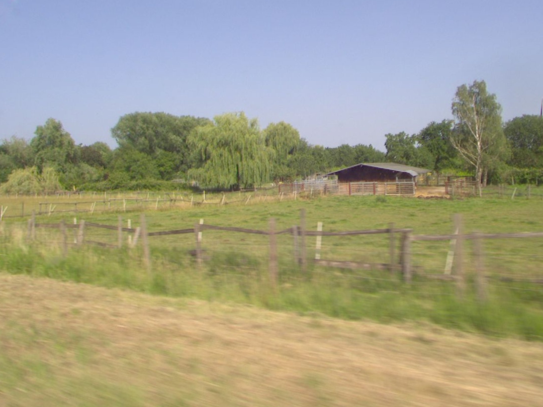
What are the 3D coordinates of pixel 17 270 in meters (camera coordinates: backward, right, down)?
(-11.53, -5.68, 1.44)

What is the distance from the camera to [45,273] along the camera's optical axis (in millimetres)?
10862

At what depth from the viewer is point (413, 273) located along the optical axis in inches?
400

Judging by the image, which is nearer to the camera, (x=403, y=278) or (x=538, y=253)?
(x=403, y=278)

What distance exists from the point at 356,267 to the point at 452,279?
2060 millimetres

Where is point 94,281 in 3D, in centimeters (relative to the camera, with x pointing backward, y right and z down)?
(-1016, -351, 149)

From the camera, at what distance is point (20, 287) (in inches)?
329

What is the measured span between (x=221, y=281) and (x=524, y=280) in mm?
6574

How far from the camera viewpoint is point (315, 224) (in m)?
32.7

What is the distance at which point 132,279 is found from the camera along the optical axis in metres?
9.48

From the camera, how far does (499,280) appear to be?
926cm

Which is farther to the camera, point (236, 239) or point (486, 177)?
point (486, 177)

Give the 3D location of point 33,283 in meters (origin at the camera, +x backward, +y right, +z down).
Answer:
(-9.19, -4.25, 1.38)

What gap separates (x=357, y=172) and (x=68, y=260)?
56.7 meters

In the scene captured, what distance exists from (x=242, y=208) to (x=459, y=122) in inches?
1378

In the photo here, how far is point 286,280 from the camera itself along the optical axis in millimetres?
11204

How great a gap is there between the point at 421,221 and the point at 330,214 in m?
9.21

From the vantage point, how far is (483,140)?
205 feet

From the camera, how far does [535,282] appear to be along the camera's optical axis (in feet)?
29.2

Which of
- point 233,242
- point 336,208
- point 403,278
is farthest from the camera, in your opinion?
point 336,208

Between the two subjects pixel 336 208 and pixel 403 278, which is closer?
pixel 403 278

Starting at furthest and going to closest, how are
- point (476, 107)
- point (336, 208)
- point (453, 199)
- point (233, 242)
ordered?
1. point (476, 107)
2. point (453, 199)
3. point (336, 208)
4. point (233, 242)

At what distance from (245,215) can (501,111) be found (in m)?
42.3
